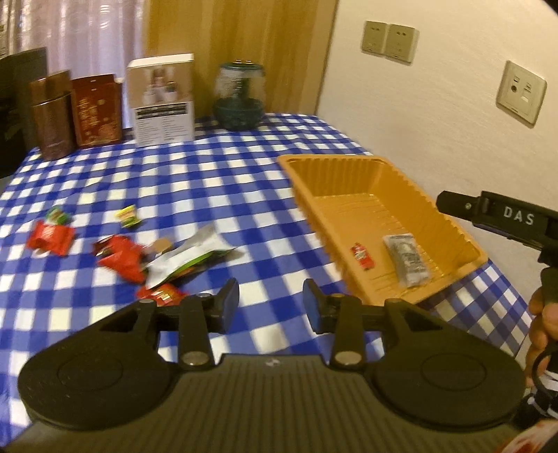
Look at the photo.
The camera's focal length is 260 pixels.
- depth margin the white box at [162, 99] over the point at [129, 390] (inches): 16.2
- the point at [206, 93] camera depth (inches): 24.1
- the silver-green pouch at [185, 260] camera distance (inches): 10.5
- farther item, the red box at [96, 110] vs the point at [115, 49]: point at [115, 49]
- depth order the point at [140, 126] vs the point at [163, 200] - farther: point at [140, 126]
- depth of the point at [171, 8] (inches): 16.7
